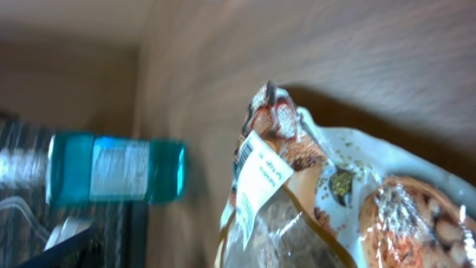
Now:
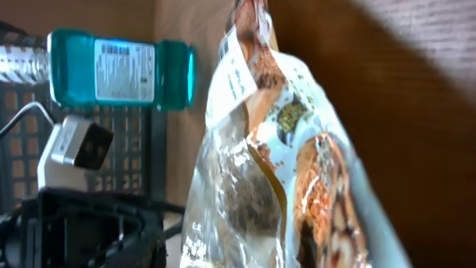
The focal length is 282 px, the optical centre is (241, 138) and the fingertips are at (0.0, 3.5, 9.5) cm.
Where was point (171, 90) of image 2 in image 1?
[163, 182]
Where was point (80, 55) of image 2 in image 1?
[78, 155]
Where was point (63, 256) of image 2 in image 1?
out of view
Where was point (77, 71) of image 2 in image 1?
[74, 170]
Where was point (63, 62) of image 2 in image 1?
[62, 163]
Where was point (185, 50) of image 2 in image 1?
[177, 146]
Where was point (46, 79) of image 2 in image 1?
[43, 179]
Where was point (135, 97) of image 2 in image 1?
[128, 191]
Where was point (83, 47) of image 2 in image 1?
[83, 147]
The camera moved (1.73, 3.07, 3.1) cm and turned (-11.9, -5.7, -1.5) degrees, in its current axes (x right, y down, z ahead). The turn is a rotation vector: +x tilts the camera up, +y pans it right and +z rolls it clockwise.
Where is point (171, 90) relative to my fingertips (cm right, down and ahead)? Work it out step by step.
Match in image 1: (163, 182)
Lens distortion: small
With the camera's turn undone = (163, 182) rotated by (11.9, 5.7, 1.5) degrees = (193, 121)
Shift in y = 121 - 90 = 31 px
Pixels from centre = 121 - 138 = -17 px
Depth = (focal length × move down - pixels from centre × move ahead) / shift = (282 × 3.07 - (-17) × 3.1) / 31 = (865.74 - (-52.7)) / 31 = 918.44 / 31 = 29.6 cm
Right of the camera = (x - centre x) × depth / focal length = (171 - 241) × 29.6 / 282 = -7.3 cm
Down from the camera = (y - centre y) × depth / focal length = (90 - 138) × 29.6 / 282 = -5.0 cm
From the fingertips = (right, down, depth) - fingertips = (-7.3, -5.0, 29.6) - (0.0, 3.5, 9.5) = (-7.3, -8.5, 20.1) cm
If I closed now, would that point be between the fingertips? no
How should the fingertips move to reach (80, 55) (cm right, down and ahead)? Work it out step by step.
Match in image 1: (78, 155)
Lens distortion: small
With the camera's turn undone = (78, 155) rotated by (11.9, 5.7, 1.5) degrees = (112, 93)
Shift in y = 93 - 55 = 38 px
Pixels from centre = 93 - 138 = -45 px
Depth = (focal length × move down - pixels from centre × move ahead) / shift = (282 × 3.07 - (-45) × 3.1) / 38 = (865.74 - (-139.5)) / 38 = 1005.24 / 38 = 26.5 cm
Right of the camera ≈ -15.3 cm
Down from the camera ≈ -7.8 cm
From the fingertips = (right, down, depth) - fingertips = (-15.3, -7.8, 26.5) - (0.0, 3.5, 9.5) = (-15.3, -11.3, 17.0) cm
If I closed now, would that point be between the fingertips? no
